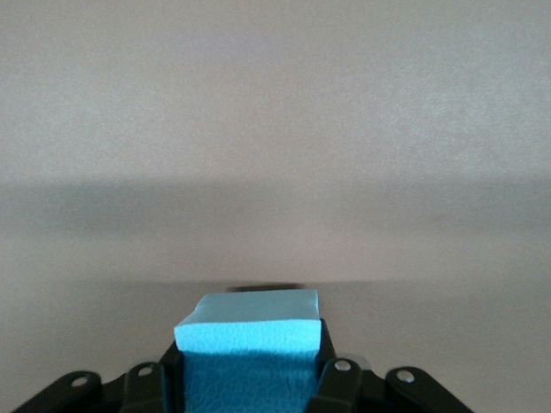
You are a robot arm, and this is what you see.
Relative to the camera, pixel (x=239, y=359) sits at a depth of 12 cm.
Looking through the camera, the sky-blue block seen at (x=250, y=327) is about 12 cm away.
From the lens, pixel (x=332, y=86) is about 18 cm away.
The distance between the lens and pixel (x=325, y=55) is 18 cm.
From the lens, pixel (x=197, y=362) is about 13 cm away.
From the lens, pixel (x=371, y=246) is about 20 cm away.
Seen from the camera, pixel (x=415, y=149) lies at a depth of 19 cm.
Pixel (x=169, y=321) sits 21 cm from the camera.
